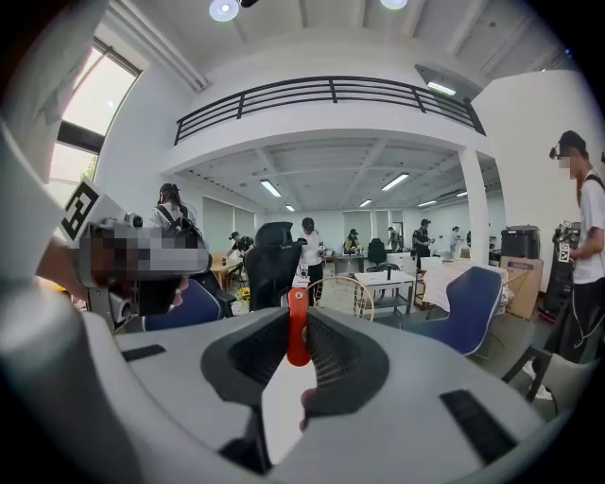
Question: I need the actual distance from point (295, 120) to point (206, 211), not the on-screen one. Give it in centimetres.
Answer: 319.1 centimetres

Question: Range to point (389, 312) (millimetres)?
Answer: 1752 millimetres

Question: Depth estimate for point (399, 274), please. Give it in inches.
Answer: 65.5 inches

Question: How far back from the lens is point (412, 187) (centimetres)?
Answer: 381.5 centimetres

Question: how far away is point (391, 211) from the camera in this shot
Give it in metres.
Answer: 4.734 metres

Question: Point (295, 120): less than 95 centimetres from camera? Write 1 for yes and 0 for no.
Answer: 0

